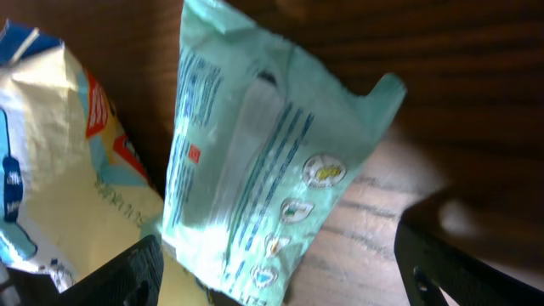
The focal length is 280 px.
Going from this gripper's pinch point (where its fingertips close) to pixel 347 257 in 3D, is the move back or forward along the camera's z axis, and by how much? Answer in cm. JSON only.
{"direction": "forward", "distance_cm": 1.8}

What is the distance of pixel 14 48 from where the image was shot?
8.5 centimetres

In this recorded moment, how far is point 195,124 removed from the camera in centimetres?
8.9

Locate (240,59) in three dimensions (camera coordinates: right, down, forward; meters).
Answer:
(-0.009, -0.027, 0.081)

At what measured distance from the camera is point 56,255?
0.362 feet

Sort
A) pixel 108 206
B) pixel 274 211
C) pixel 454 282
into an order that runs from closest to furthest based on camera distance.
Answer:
pixel 454 282, pixel 274 211, pixel 108 206

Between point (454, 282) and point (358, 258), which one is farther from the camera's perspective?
point (358, 258)

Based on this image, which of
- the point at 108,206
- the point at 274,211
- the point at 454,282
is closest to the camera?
the point at 454,282

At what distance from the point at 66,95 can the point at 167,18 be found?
58 mm

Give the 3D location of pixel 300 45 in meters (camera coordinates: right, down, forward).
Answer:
(0.011, -0.037, 0.097)

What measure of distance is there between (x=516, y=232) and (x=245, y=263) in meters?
0.088

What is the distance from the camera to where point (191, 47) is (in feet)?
0.291

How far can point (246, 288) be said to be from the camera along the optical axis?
0.114m

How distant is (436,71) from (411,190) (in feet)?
0.125

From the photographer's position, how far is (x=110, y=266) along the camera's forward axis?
7.2 cm

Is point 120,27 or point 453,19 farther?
point 120,27

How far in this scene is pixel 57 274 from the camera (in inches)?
4.35

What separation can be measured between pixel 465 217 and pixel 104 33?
193mm

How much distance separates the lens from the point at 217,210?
0.098m

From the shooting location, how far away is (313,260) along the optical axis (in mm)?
123

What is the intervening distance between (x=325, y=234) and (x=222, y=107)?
6.9cm

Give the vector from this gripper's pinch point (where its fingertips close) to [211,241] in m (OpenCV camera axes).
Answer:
(-0.022, 0.000, 0.011)

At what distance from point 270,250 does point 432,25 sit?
8.8 centimetres

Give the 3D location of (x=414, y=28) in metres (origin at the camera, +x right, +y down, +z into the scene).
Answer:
(0.041, -0.035, 0.077)

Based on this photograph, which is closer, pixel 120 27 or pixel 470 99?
pixel 470 99

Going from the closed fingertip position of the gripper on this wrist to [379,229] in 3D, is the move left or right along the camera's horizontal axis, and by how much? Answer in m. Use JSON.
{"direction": "right", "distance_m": 0.041}

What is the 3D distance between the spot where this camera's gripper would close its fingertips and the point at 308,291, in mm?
51
